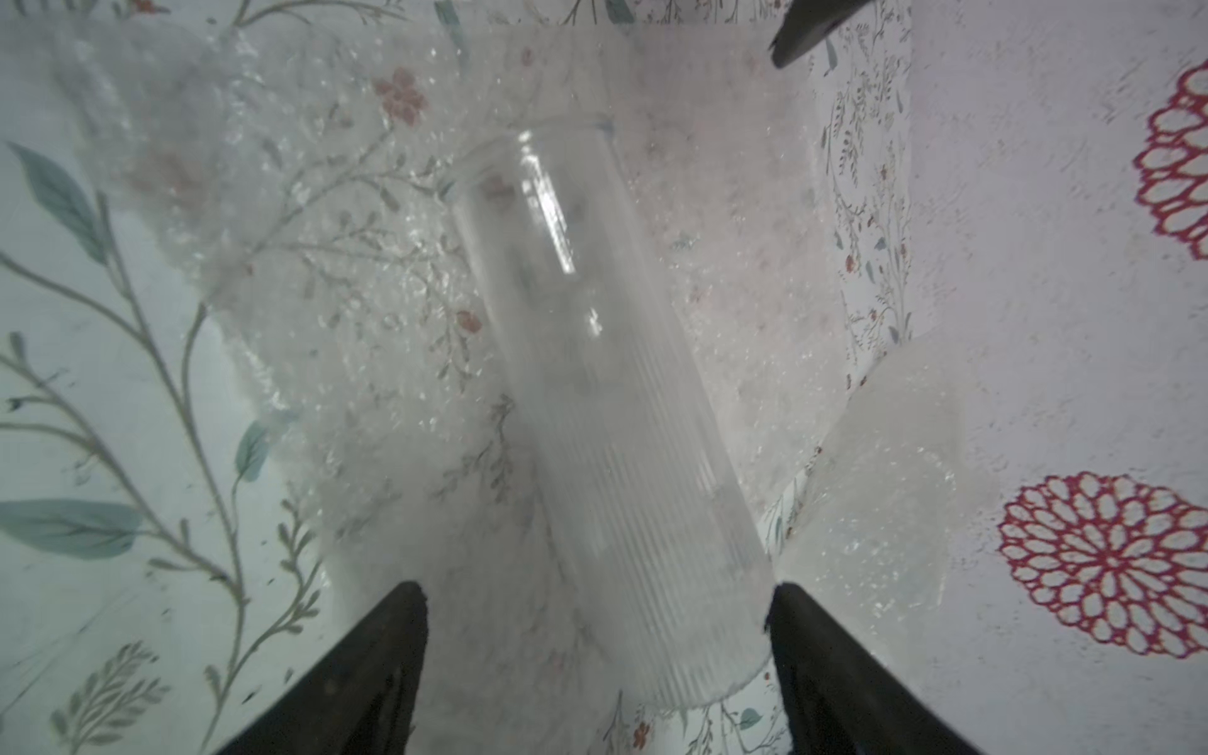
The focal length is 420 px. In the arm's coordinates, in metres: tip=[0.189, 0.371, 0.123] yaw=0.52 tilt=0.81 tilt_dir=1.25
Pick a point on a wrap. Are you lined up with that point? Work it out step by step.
Wrap: pixel (328, 262)
Spot straight below the gripper: (448, 506)
Gap right in the picture ≈ -0.047 m
Gap up in the picture ≈ 0.088 m
Picture right, in the arm's axes = (cos(yaw), sin(yaw)) = (cos(0.52), sin(0.52)) = (0.868, 0.497)
Picture up, in the arm's axes = (-sin(yaw), cos(yaw)) = (-0.497, 0.868)
Move = gap right × picture right + gap up × picture up = -0.047 × (0.868, 0.497) + 0.088 × (-0.497, 0.868) = (-0.085, 0.053) m
Target = tip + move = (0.189, 0.371) + (-0.085, 0.053) = (0.104, 0.424) m
Length of the move = √((-0.085)² + 0.053²) = 0.100 m
Lined up (within 0.02 m)? 0.100 ≥ 0.02, so no
